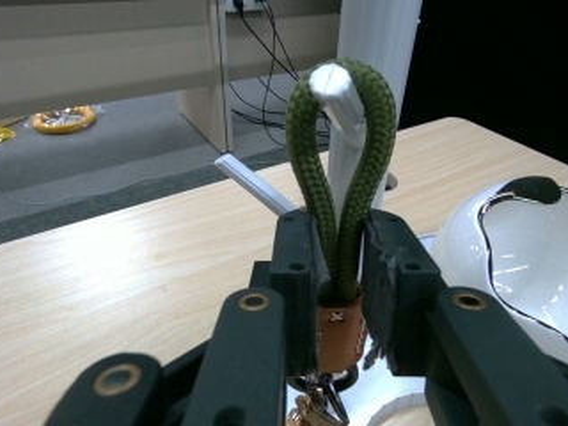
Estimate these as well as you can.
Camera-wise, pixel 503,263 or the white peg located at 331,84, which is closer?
the white peg located at 331,84
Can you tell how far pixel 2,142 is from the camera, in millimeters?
1831mm
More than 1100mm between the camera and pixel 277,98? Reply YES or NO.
YES
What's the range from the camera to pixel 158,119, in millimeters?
2076mm
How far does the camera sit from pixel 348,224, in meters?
0.104m
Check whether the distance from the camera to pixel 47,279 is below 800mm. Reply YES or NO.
YES
